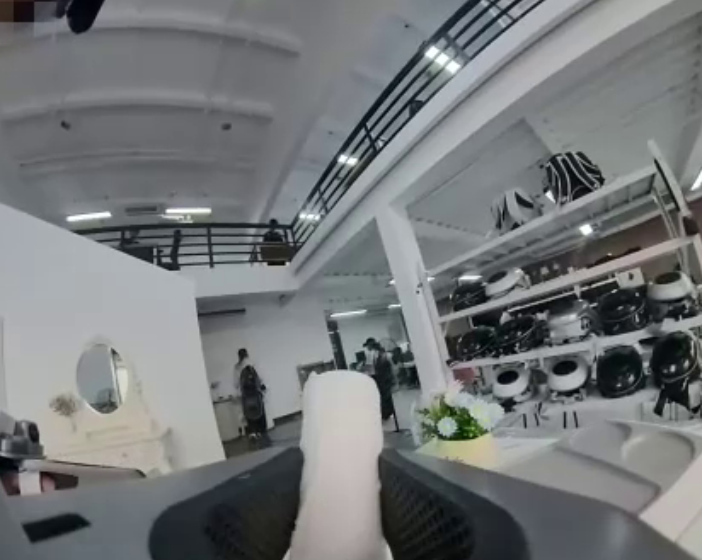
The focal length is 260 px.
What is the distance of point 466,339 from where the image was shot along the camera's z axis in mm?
2082

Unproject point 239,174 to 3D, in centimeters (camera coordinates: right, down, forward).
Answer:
(-283.7, -279.8, 626.6)

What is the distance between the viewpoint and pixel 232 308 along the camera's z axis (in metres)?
4.695

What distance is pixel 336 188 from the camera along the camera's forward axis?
3.678 m

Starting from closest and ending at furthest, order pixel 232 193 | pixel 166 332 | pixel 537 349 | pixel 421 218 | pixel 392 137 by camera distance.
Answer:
pixel 537 349 → pixel 166 332 → pixel 392 137 → pixel 421 218 → pixel 232 193

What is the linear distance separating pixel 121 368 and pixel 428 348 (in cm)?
269.8

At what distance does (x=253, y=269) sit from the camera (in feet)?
13.707

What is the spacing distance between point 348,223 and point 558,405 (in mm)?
2706

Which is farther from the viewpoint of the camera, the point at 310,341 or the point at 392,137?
the point at 310,341

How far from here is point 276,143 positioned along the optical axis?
5091 mm

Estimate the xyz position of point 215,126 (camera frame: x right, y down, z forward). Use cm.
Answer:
(-277.8, -331.2, 477.8)

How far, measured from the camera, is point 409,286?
2340 millimetres

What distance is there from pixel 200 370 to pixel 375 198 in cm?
239.7

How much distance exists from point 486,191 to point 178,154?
242.93 inches

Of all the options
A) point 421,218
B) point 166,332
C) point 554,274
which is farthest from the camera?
point 554,274

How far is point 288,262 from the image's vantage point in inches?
184.59

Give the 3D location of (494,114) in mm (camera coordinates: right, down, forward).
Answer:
(990, -1183, 1564)

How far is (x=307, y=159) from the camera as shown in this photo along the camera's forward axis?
6.592 metres

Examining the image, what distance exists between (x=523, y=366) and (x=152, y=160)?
7545 millimetres

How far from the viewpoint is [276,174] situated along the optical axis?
5239 millimetres

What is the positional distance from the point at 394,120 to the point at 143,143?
17.412ft

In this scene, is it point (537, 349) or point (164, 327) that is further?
point (164, 327)

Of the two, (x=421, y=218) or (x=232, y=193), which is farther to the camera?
(x=232, y=193)
